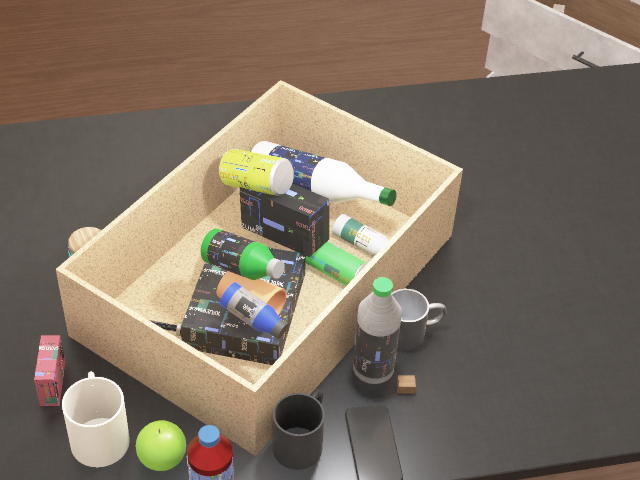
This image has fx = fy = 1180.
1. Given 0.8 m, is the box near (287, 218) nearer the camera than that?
no
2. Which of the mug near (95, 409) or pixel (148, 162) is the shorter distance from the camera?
The nearer to the camera, of the mug near (95, 409) and pixel (148, 162), is the mug near (95, 409).
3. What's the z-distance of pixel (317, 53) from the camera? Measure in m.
Pixel (317, 53) appears at a camera distance of 3.85 m.
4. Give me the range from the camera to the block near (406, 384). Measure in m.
In camera coordinates, the block near (406, 384) has a depth of 1.93 m.
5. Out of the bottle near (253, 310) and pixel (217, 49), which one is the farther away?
Measured from the camera, the farther of the bottle near (253, 310) and pixel (217, 49) is pixel (217, 49).
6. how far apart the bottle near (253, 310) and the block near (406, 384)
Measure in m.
The block near (406, 384) lies at a distance from the bottle near (253, 310) of about 0.29 m.
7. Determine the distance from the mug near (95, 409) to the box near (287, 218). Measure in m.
distance from the mug near (95, 409) to the box near (287, 218) is roughly 0.46 m
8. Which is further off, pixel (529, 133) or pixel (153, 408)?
From the camera's viewpoint, the farther of pixel (529, 133) and pixel (153, 408) is pixel (529, 133).
